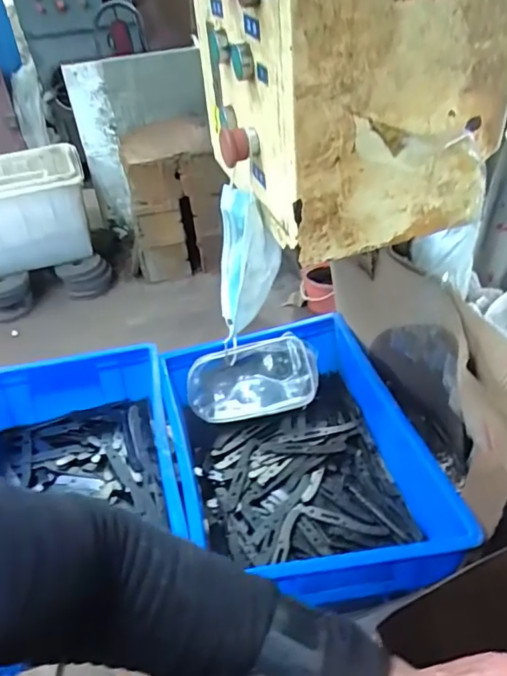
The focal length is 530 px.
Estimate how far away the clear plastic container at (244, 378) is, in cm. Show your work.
Edges: (186, 395), (316, 366)
Real span ≈ 20.7 cm
Span in the image = √((316 − 186)² + (395 − 366)²) = 133 px
Depth = focal length × real span ÷ span in the image = 530 × 20.7 ÷ 133 = 82.5 cm
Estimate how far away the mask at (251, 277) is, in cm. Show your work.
Edges: (232, 185), (234, 348)
Real span ≈ 18.3 cm
Span in the image = √((234 − 232)² + (348 − 185)²) = 163 px
Depth = focal length × real span ÷ span in the image = 530 × 18.3 ÷ 163 = 59.5 cm
